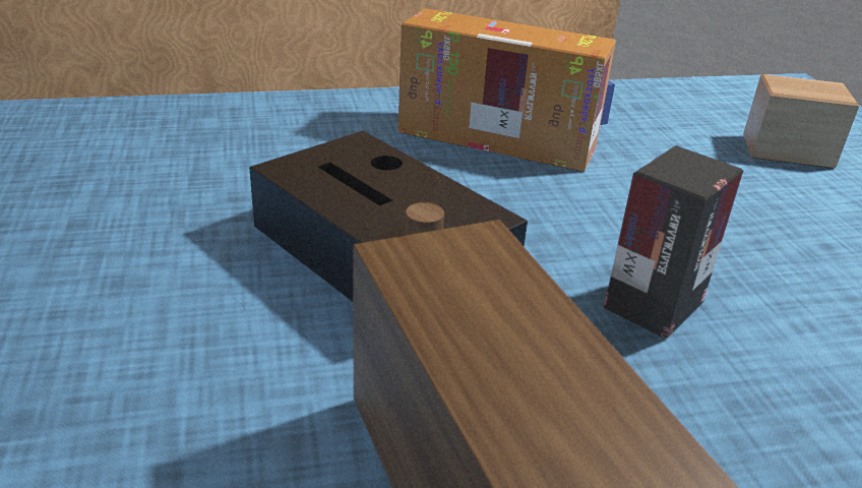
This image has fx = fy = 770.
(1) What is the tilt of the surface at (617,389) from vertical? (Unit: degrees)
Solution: 90
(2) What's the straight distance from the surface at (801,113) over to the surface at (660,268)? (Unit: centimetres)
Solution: 18.9
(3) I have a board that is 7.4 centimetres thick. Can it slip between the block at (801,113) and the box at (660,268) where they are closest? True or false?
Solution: true
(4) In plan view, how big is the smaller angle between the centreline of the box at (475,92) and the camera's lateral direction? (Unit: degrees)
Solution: 21
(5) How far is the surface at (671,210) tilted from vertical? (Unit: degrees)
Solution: 0
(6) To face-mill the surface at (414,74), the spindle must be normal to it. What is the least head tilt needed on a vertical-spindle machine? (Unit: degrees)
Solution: 90
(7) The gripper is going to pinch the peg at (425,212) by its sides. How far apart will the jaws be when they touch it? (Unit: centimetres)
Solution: 1.4
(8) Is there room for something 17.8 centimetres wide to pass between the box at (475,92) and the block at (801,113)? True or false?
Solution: false
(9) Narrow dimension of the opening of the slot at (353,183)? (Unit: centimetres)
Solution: 0.7
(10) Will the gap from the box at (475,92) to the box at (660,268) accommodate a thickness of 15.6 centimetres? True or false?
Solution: false
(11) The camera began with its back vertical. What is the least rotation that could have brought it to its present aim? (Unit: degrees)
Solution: 33
